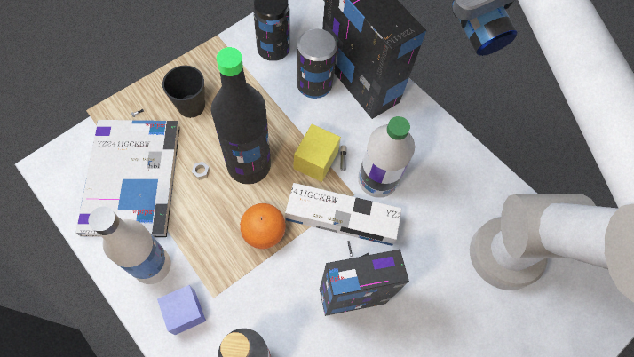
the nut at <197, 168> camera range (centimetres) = 85.2
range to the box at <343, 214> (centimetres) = 79.7
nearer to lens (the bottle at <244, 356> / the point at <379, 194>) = bottle at <244, 356>
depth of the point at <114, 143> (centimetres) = 84.5
